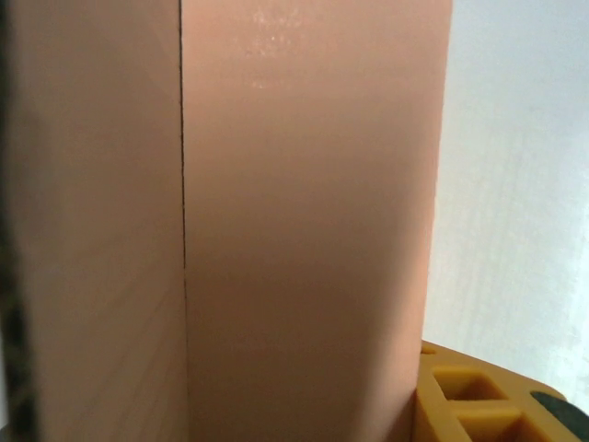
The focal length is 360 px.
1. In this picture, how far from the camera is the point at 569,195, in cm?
16.0 cm
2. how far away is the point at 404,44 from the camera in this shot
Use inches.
2.2 in
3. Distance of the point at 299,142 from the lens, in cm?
5.9 cm
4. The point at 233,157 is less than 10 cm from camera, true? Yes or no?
Yes
